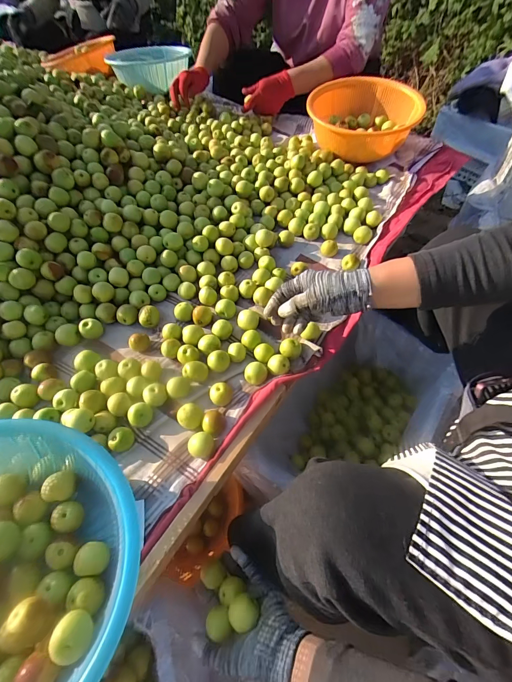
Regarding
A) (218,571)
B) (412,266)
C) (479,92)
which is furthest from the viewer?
(479,92)

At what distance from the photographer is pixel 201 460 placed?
41.8cm

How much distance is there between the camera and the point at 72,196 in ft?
1.917

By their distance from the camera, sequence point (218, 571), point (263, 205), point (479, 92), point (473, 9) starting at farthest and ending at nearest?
1. point (473, 9)
2. point (479, 92)
3. point (263, 205)
4. point (218, 571)

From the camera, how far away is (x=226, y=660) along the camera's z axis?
1.146 feet

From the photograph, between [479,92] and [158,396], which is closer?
[158,396]

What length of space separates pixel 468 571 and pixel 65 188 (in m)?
0.762

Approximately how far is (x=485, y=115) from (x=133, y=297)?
5.223 feet

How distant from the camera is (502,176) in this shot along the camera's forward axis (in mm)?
935

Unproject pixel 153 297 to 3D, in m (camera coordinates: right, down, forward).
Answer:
(-0.179, -0.076, 0.565)

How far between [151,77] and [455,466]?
1.245 meters

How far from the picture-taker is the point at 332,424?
699mm

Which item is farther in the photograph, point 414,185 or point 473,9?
point 473,9

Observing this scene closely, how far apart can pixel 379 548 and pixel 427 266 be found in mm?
295

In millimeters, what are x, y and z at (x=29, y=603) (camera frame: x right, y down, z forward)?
(-211, 244, 299)

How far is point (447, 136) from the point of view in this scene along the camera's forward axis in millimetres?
1391

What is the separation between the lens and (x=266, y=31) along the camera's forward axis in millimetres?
1947

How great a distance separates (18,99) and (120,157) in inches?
7.68

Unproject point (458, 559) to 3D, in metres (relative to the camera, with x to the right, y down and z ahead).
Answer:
(0.165, 0.179, 0.263)

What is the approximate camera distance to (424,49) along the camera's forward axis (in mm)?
1722

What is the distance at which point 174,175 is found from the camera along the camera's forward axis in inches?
26.92

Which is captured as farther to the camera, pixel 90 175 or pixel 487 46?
pixel 487 46

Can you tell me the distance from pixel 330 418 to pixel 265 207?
0.479 metres
